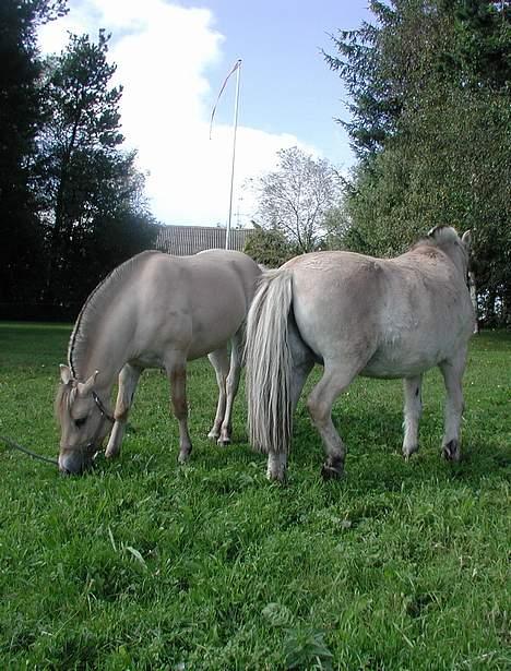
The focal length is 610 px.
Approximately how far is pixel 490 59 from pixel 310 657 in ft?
69.6

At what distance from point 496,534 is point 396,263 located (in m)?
2.50

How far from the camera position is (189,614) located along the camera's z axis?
8.71ft

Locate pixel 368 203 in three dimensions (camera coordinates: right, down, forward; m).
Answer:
(4.83, -5.65, 26.23)

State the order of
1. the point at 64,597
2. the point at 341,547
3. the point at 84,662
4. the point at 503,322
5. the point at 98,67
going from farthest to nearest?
the point at 98,67
the point at 503,322
the point at 341,547
the point at 64,597
the point at 84,662

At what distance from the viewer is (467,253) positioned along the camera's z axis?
19.8ft

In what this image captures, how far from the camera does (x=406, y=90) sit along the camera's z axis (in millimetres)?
26000

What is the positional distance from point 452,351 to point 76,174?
3413cm

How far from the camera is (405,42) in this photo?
984 inches

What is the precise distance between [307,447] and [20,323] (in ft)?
97.7

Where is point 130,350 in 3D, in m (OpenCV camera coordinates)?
(-1.11, 0.14, 5.46)

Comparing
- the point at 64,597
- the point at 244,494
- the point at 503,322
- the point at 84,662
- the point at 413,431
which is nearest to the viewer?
the point at 84,662

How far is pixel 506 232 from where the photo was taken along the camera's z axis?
65.5 ft

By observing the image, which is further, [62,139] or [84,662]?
[62,139]

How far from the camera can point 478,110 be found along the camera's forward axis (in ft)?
66.3

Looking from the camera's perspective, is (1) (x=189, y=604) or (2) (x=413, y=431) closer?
(1) (x=189, y=604)

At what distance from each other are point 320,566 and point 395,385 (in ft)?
27.7

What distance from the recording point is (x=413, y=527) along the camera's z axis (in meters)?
3.61

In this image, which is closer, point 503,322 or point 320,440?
point 320,440

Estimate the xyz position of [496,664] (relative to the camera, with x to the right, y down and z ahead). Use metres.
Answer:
(0.88, 1.21, 2.25)

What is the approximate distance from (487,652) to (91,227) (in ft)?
122

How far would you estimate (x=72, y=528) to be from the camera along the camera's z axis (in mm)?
3570

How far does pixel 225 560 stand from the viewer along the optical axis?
10.7 ft
